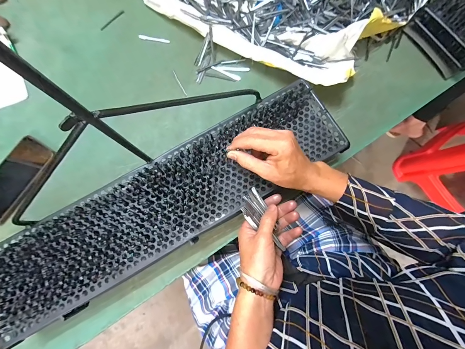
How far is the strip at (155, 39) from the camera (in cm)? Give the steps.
Opposite edges: (138, 36), (170, 42)
True span ≈ 7.0 cm
Span in pixels = √((170 - 138)² + (42 - 36)²) = 33 px
Focal length ≈ 220 px
Distance = focal length · true span / span in pixels = 220 · 7.0 / 33 = 46.7 cm
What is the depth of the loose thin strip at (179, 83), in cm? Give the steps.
Opposite edges: (172, 70), (186, 96)
True span ≈ 6.2 cm
Span in pixels = √((186 - 172)² + (96 - 70)²) = 30 px
Distance = focal length · true span / span in pixels = 220 · 6.2 / 30 = 45.5 cm
